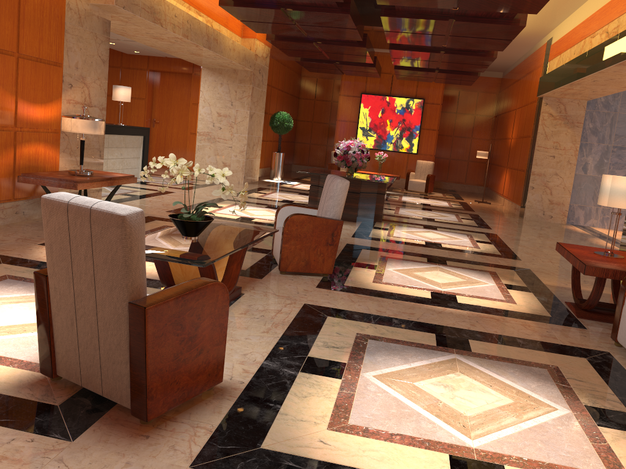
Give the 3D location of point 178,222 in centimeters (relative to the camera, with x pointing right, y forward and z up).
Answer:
(-96, 388, -7)

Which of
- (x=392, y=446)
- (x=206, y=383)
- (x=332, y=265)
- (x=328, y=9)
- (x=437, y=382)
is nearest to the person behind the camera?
(x=392, y=446)

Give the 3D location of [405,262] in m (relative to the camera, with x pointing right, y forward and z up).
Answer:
(1.08, 6.32, -0.58)

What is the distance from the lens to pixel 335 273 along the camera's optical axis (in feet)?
17.9

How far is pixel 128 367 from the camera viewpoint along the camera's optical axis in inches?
92.2

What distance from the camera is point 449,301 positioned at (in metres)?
4.87

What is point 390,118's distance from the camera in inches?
672

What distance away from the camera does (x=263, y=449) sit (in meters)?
2.30

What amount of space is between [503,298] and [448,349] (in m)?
1.75

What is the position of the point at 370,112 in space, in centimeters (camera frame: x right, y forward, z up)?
(183, 1716, 318)

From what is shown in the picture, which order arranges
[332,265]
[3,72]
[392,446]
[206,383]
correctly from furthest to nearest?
[3,72] > [332,265] > [206,383] > [392,446]

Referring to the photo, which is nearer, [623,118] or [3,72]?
[3,72]

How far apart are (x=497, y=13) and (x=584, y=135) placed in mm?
5411

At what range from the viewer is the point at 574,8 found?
32.8 feet

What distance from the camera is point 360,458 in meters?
2.31

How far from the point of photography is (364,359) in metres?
3.36

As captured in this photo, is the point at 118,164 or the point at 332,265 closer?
the point at 332,265

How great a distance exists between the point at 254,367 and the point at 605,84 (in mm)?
8700

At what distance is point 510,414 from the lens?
9.34 feet

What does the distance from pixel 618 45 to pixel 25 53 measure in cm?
744

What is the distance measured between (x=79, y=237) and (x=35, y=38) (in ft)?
15.7

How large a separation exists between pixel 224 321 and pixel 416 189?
555 inches

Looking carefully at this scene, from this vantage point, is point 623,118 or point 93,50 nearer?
point 93,50
